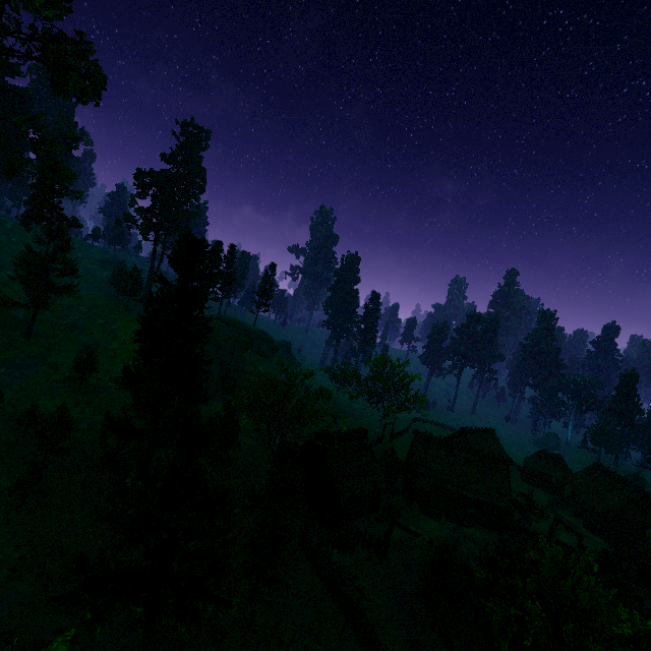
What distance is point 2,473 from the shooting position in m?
28.1

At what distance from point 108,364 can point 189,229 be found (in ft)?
121

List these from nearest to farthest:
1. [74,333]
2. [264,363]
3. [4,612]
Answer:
[4,612], [74,333], [264,363]

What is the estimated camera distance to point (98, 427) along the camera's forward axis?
37.9 meters

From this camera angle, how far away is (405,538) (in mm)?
33281

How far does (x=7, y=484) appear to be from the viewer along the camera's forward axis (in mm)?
27344

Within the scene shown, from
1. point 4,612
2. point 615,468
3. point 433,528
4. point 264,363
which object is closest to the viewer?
point 4,612

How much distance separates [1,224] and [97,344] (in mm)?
51409

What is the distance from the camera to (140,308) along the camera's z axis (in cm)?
6662

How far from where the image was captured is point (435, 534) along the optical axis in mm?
35562

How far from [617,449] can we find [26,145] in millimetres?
157594

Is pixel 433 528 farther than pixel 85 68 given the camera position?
No

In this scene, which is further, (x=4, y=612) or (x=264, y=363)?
(x=264, y=363)

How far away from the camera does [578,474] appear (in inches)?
2211

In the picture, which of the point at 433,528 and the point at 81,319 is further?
the point at 81,319

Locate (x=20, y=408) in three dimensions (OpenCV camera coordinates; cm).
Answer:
(-3428, 933, 3662)

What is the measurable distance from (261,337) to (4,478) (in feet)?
161

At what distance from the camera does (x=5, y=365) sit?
3981 centimetres

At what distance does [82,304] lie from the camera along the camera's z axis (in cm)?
5994

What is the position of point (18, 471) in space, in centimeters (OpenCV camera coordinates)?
(-2735, 1302, 2903)

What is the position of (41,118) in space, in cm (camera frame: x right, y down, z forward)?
(-3557, -2589, 4072)

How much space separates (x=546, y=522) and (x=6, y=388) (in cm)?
7212

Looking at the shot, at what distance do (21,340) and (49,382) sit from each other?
9755 mm
